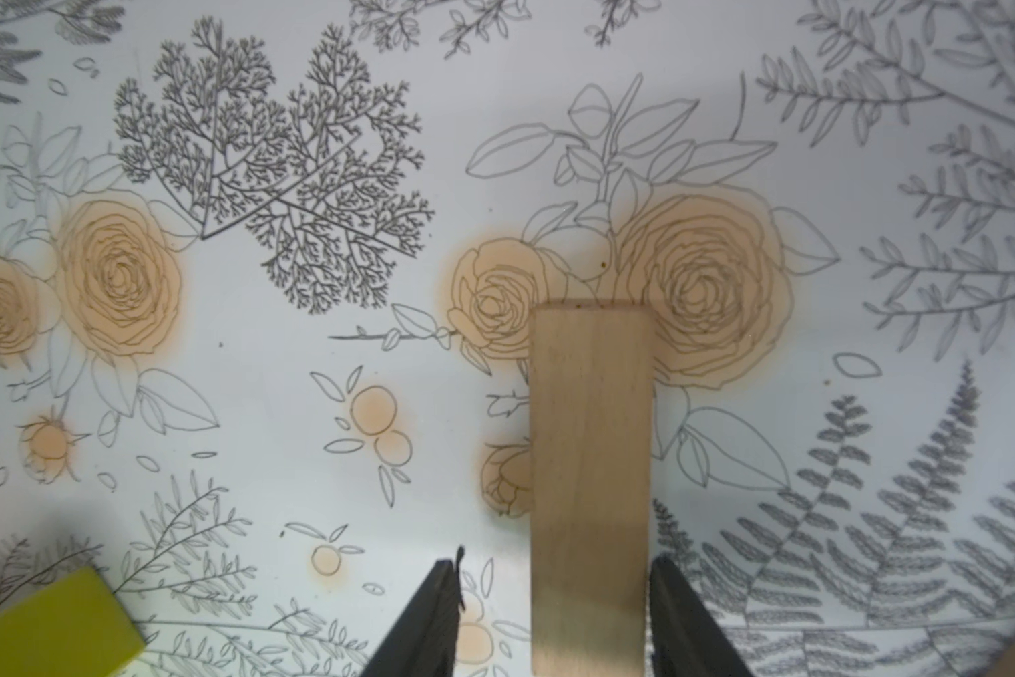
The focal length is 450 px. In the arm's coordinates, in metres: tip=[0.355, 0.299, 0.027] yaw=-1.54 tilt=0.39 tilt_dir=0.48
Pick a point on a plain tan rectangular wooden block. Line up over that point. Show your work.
Plain tan rectangular wooden block: at (589, 466)
Where the gripper would land: (550, 583)
Gap right in the image ≈ 0.008 m
Gap up in the image ≈ 0.026 m
Image right, in the arm's axes = (cos(yaw), sin(yaw)) = (cos(-1.54), sin(-1.54)) = (0.031, -1.000)
Image up, in the arm's axes = (-sin(yaw), cos(yaw)) = (1.000, 0.031)
Move = gap right · image right + gap up · image up = 0.008 · (0.031, -1.000) + 0.026 · (1.000, 0.031) = (0.026, -0.007) m
New position = tip + move = (0.355, 0.299) + (0.026, -0.007) = (0.381, 0.292) m
Distance to move = √(0.026² + (-0.007)²) = 0.027 m
Lined up before the move (within 0.02 m)? 0.027 ≥ 0.02, so no
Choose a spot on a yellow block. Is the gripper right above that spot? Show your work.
Yellow block: at (31, 639)
Where the gripper would land: (550, 583)
Gap right in the image ≈ -0.137 m
Gap up in the image ≈ -0.028 m
Image right, in the arm's axes = (cos(yaw), sin(yaw)) = (cos(-1.54), sin(-1.54)) = (0.031, -1.000)
Image up, in the arm's axes = (-sin(yaw), cos(yaw)) = (1.000, 0.031)
Move = gap right · image right + gap up · image up = -0.137 · (0.031, -1.000) + (-0.028) · (1.000, 0.031) = (-0.032, 0.136) m
New position = tip + move = (0.355, 0.299) + (-0.032, 0.136) = (0.323, 0.435) m
Distance to move = √((-0.032)² + 0.136²) = 0.140 m
Lined up (within 0.02 m)? 0.140 ≥ 0.02, so no
